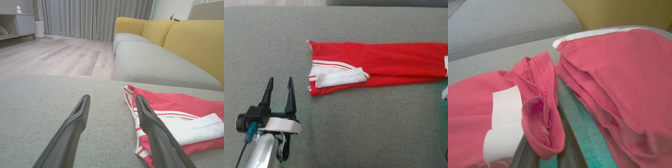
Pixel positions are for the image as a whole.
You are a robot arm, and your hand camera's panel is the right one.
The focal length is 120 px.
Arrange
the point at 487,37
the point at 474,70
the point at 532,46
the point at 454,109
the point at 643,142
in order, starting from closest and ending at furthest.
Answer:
the point at 643,142, the point at 454,109, the point at 474,70, the point at 532,46, the point at 487,37

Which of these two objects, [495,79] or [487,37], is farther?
[487,37]

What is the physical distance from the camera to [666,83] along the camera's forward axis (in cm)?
10.7

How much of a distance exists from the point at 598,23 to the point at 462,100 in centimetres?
45.3

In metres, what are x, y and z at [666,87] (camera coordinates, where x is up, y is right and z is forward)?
(-0.003, 0.088, 0.104)

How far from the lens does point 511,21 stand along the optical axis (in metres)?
0.374

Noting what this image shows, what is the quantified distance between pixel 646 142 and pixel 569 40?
0.127m

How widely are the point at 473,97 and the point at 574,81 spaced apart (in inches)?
4.15

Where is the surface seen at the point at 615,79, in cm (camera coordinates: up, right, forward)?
(0.4, 4.7, 10.7)

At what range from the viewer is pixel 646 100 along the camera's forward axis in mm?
96

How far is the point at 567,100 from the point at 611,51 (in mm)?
71

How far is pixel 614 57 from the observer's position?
127 mm

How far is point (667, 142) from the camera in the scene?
75mm

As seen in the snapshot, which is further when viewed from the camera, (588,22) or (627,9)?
(588,22)

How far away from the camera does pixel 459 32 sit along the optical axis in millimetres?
349

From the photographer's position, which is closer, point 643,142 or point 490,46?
point 643,142

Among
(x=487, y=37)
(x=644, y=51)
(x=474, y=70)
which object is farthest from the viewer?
(x=487, y=37)

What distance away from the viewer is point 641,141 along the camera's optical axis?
82mm

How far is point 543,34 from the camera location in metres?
0.376

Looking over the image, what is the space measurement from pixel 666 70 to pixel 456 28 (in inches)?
21.05

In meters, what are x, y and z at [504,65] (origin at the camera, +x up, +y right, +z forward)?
(0.030, -0.089, 0.184)

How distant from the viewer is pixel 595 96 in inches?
4.06

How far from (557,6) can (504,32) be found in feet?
0.729
